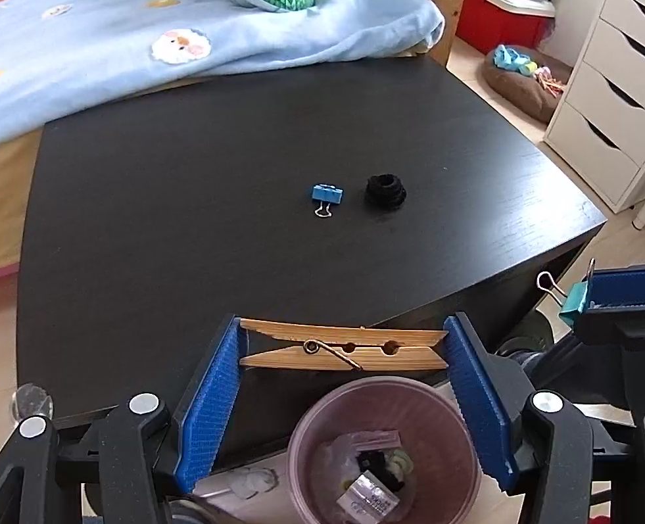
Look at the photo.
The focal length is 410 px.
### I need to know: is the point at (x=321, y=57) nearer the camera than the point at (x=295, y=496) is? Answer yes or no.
No

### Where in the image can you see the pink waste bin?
(x=384, y=463)

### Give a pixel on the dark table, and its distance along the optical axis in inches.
(x=210, y=200), 14.0 inches

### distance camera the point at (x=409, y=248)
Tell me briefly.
Looking through the camera, the point at (x=409, y=248) is about 13.3 inches away.

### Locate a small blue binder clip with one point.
(x=327, y=194)

